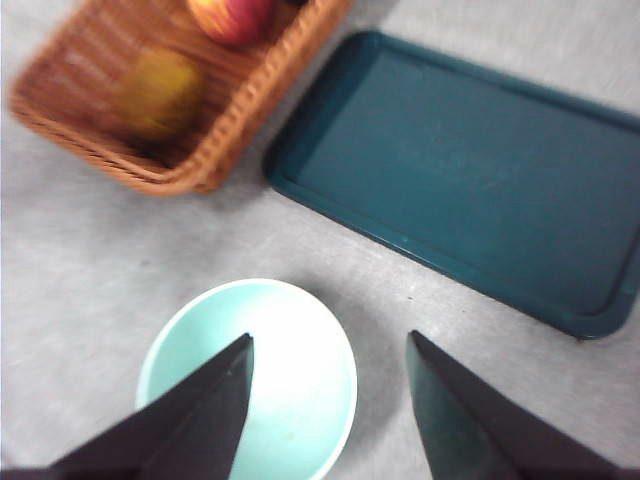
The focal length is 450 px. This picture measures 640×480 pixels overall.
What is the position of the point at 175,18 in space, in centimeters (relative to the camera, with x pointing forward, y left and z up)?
(41.0, 13.8, 19.9)

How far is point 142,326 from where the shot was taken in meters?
0.322

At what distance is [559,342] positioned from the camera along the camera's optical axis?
10.85 inches

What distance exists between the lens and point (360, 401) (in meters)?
0.282

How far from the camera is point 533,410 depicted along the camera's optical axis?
264 mm

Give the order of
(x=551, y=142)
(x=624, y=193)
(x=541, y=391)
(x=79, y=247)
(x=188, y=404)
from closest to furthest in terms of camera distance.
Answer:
(x=188, y=404), (x=541, y=391), (x=624, y=193), (x=551, y=142), (x=79, y=247)

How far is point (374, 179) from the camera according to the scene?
0.333 m

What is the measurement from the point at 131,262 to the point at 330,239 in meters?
0.153

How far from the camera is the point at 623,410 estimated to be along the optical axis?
0.257 m

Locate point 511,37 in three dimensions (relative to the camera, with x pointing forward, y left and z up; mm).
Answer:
(365, -148, 162)

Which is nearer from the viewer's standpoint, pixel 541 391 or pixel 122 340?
pixel 541 391

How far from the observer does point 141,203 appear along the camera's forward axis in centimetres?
36.1

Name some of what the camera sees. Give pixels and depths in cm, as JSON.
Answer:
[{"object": "yellow-brown fruit", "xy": [161, 91], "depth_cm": 33.4}, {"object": "bowl", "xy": [297, 385], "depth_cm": 29.0}, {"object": "dark teal flat plate", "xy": [460, 169], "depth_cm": 32.5}, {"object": "wicker basket", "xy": [95, 121], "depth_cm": 38.6}]

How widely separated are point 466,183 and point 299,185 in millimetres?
121

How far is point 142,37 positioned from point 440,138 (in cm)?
27.6

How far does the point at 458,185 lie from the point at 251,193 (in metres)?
0.155

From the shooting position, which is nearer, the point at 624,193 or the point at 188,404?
the point at 188,404

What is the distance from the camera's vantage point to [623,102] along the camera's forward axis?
1.077 ft
